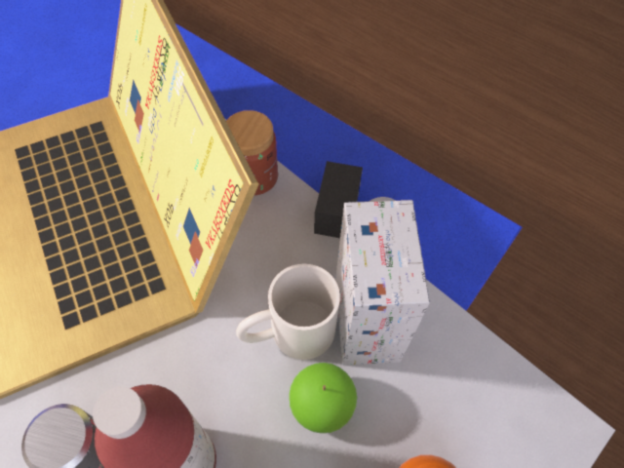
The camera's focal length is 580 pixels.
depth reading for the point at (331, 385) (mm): 534
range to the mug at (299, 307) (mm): 632
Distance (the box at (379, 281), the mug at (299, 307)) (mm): 177
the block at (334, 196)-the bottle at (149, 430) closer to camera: bottle
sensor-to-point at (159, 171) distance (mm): 645
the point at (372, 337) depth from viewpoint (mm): 534
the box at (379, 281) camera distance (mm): 475
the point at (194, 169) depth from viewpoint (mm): 560
